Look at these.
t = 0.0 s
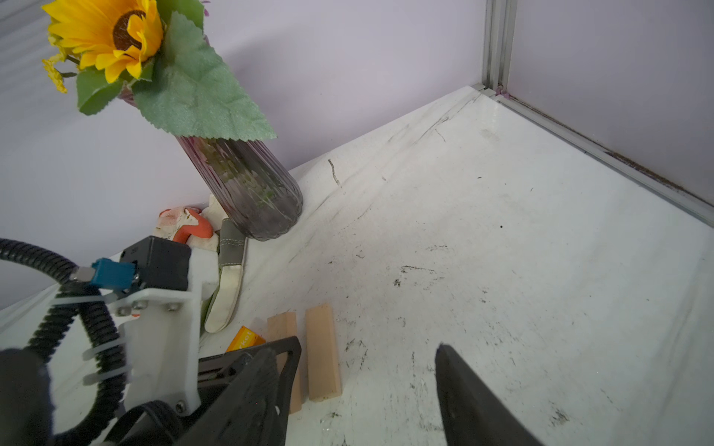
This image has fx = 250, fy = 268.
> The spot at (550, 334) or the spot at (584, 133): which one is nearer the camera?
the spot at (550, 334)
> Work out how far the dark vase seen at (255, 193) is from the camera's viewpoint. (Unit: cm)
31.2 cm
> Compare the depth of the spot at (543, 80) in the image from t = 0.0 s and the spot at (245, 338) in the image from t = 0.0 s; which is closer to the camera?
the spot at (245, 338) in the image from t = 0.0 s
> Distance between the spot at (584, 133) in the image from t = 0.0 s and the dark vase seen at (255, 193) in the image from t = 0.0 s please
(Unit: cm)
46.4 cm
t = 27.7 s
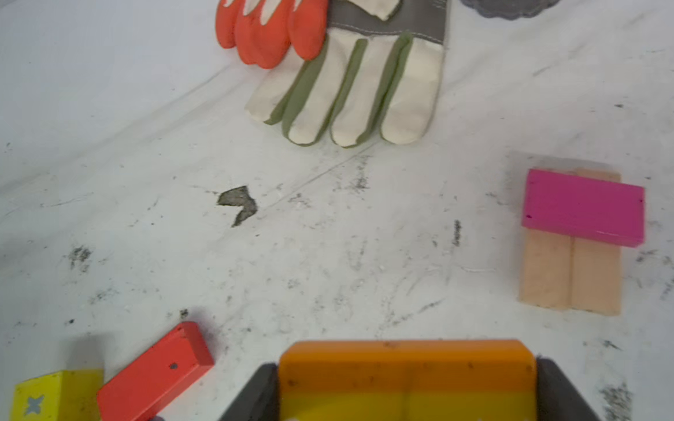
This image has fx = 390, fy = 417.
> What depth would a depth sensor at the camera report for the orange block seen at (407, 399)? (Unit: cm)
8.5 cm
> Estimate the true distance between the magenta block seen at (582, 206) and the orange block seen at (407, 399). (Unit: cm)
16.2 cm
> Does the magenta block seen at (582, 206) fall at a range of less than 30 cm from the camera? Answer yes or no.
yes
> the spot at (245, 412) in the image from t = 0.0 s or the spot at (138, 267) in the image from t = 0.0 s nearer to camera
the spot at (245, 412) in the image from t = 0.0 s
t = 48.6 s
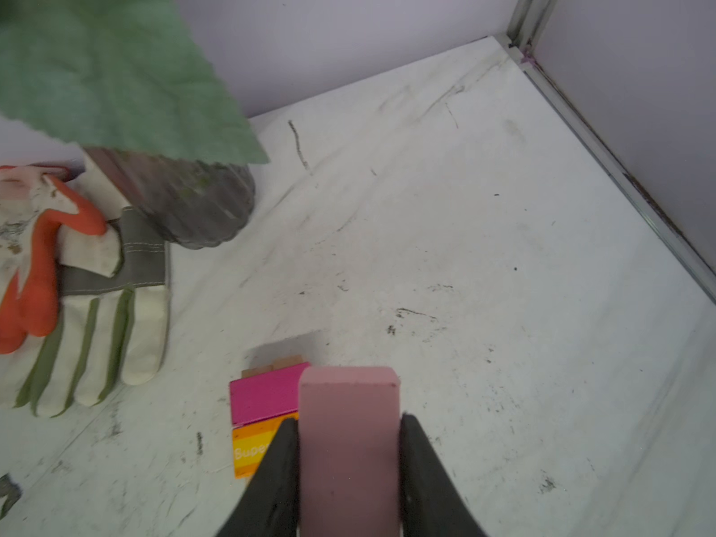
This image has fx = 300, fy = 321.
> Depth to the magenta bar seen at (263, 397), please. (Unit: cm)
21.8 cm
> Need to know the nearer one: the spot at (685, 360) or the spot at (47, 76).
the spot at (47, 76)
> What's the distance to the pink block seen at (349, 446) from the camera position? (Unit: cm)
8.6 cm
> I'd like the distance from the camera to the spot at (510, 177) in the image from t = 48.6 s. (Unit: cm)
30.9 cm
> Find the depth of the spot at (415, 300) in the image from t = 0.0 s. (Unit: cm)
24.6 cm
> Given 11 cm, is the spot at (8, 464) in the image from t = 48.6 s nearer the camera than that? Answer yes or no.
no
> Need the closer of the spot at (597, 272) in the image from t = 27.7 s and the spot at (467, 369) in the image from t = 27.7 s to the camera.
the spot at (467, 369) in the image from t = 27.7 s
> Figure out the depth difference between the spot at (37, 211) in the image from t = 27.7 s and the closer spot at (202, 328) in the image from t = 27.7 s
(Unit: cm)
7.4 cm
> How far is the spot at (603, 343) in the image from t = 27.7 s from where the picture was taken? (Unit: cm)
19.7 cm
